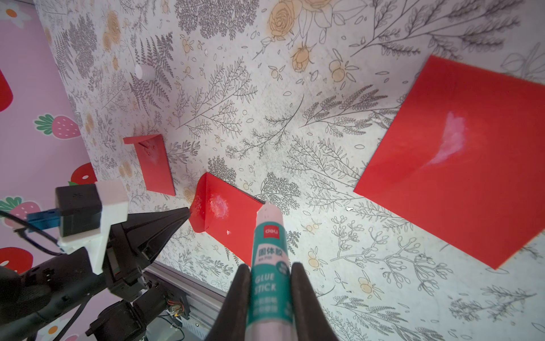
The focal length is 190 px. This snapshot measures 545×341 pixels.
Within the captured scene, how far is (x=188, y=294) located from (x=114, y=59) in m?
0.491

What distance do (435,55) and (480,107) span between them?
4.4 cm

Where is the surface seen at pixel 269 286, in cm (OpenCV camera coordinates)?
(0.0, 4.4, 7.6)

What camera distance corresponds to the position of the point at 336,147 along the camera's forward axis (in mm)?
185

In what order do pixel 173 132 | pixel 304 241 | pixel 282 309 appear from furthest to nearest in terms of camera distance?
pixel 173 132, pixel 304 241, pixel 282 309

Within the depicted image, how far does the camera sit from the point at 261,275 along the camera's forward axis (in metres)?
0.080

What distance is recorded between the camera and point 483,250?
0.477ft

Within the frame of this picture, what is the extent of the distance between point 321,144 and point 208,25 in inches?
7.46

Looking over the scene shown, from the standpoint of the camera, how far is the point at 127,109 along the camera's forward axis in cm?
38.4

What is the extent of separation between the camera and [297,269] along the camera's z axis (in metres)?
0.087

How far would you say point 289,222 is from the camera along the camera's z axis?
0.239 metres

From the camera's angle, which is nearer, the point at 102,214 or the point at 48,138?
the point at 102,214

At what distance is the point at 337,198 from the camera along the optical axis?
0.197 meters

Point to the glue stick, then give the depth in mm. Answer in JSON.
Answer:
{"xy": [267, 251], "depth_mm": 90}

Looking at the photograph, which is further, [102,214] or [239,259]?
[239,259]

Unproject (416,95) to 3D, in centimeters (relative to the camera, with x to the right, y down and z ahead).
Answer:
(11.1, -5.0, 14.3)

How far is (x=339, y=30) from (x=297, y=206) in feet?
0.542

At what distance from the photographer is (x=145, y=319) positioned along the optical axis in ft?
1.484
